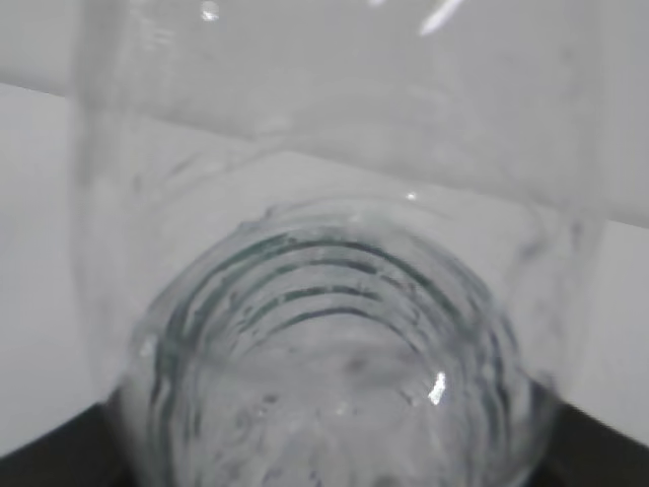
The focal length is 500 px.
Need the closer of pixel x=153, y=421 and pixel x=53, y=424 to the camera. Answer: Pixel x=153, y=421.
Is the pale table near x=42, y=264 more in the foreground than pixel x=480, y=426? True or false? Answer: False.
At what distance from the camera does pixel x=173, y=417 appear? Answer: 3.2 inches.
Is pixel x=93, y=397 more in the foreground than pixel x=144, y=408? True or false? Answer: False.
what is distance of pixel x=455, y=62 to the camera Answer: 15.7 inches.
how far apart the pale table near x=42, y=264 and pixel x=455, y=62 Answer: 13.1 inches.
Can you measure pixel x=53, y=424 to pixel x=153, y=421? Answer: 7.7 inches.
